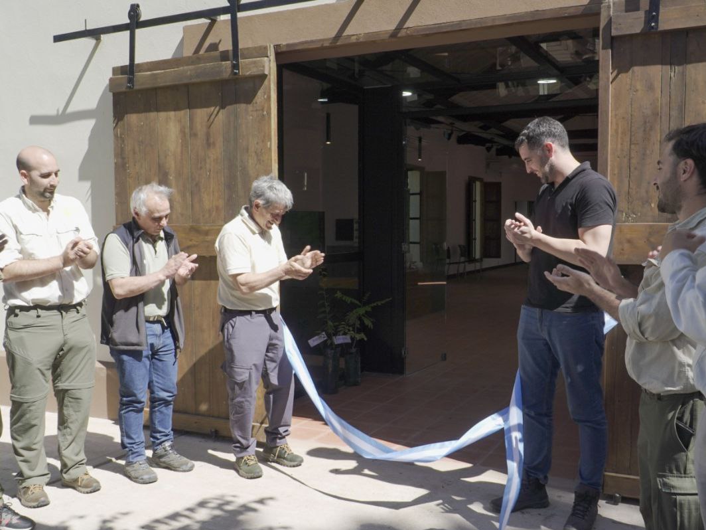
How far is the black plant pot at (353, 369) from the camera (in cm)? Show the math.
Endpoints: (352, 348), (353, 386)
Real size ≈ 37.0 cm
Size in pixels = √((353 - 352)² + (386 - 348)²) = 38 px
Focal length ≈ 720 px
Distance = focal length · real size / size in pixels = 720 · 37.0 / 38 = 701.1 cm
